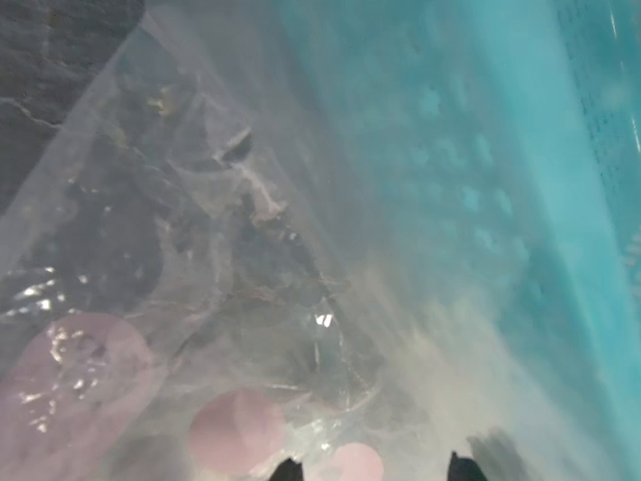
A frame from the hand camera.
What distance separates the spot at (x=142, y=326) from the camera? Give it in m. 0.123 m
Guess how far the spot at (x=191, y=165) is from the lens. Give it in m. 0.127 m
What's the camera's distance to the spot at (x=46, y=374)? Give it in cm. 11.4 cm
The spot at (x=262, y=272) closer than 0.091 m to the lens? no
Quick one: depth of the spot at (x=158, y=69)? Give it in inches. 4.8 in
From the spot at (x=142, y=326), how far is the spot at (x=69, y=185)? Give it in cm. 4.1 cm
